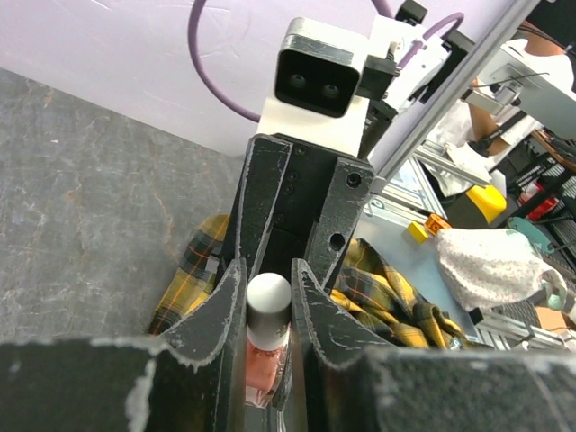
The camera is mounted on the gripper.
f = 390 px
### Quick one: point (405, 267) nearer the lens than point (24, 111)?
No

### the camera and point (531, 292) less than 0.4 m apart?
No

### Is point (463, 338) located more distant from the camera compared to point (331, 337)?
Yes

### is point (112, 286) nearer to camera compared to point (226, 86)
Yes

### Q: distance between point (226, 86) and point (112, 286)?
0.453 m

